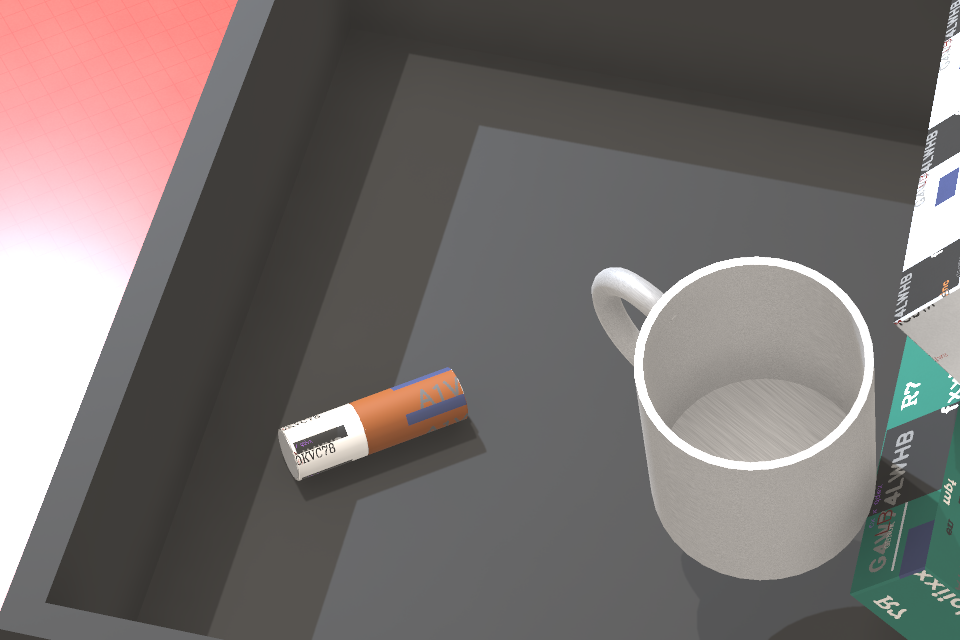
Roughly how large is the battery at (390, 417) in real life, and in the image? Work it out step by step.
Actual span ≈ 7.2 cm
Edges: (284, 456), (462, 391)
Span in the image = √((462 − 284)² + (456 − 391)²) = 189 px
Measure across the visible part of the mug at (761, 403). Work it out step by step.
Actual span ≈ 8.1 cm
Edges: (644, 439), (873, 369)
Span in the image = √((873 − 644)² + (439 − 369)²) = 239 px
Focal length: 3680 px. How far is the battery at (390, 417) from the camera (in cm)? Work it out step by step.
Distance from the camera = focal length × actual span ÷ span in the image = 3680 × 7.2 ÷ 189 = 140.2 cm
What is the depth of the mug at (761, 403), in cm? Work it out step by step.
Distance from the camera = focal length × actual span ÷ span in the image = 3680 × 8.1 ÷ 239 = 124.7 cm
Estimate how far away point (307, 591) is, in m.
1.364
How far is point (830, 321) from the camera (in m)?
1.274
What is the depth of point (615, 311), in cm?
130.9
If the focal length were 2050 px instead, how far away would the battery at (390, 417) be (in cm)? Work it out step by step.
Distance from the camera = focal length × actual span ÷ span in the image = 2050 × 7.2 ÷ 189 = 78.1 cm
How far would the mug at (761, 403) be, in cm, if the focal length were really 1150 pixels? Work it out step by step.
Distance from the camera = focal length × actual span ÷ span in the image = 1150 × 8.1 ÷ 239 = 39.0 cm
